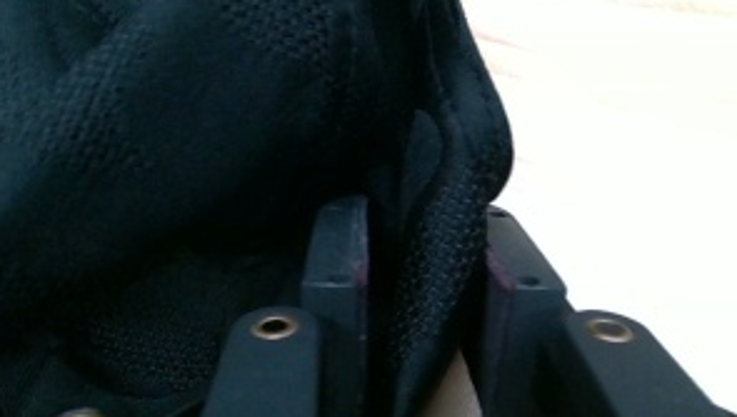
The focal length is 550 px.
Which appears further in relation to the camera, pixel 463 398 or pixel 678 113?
pixel 678 113

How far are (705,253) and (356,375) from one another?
101 millimetres

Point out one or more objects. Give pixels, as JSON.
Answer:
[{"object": "fine mesh weave", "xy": [148, 86]}]

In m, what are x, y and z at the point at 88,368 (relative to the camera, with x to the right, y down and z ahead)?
(-0.046, 0.026, 0.087)

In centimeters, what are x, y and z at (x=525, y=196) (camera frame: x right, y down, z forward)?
(3.9, -0.3, 13.6)

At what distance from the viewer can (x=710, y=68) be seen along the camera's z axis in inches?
6.06

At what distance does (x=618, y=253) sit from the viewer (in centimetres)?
13.0

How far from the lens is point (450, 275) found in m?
0.082

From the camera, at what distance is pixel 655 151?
14.2cm

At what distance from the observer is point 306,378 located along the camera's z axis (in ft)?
0.198

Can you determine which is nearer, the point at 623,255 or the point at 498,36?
the point at 623,255

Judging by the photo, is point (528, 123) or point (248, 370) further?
point (528, 123)

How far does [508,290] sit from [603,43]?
4.46 inches

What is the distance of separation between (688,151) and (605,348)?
0.098 metres

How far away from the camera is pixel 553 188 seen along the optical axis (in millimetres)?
137

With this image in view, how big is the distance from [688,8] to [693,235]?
0.247 feet

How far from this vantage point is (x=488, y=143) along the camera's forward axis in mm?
88

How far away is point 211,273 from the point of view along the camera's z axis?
9.4 cm
